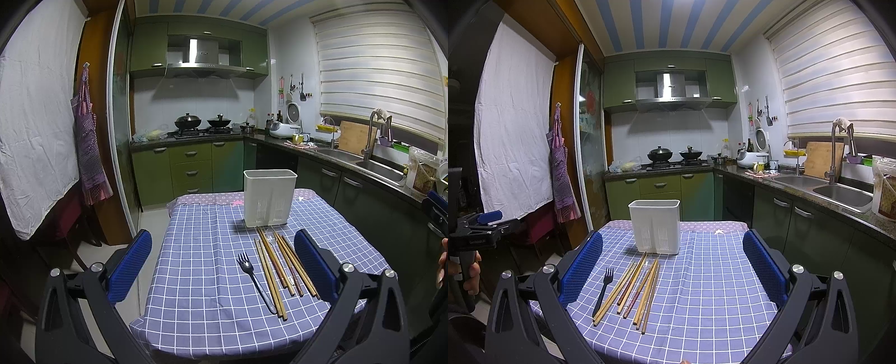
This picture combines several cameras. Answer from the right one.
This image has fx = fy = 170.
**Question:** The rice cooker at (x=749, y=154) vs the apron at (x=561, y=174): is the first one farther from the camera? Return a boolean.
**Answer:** True

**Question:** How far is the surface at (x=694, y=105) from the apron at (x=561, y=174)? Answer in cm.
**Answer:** 178.5 cm

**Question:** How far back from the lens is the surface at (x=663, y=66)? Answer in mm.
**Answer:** 1856 mm

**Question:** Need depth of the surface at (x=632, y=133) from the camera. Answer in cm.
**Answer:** 236.6 cm

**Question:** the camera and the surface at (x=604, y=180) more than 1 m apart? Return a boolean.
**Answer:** True

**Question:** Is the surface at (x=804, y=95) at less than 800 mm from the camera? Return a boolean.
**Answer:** False

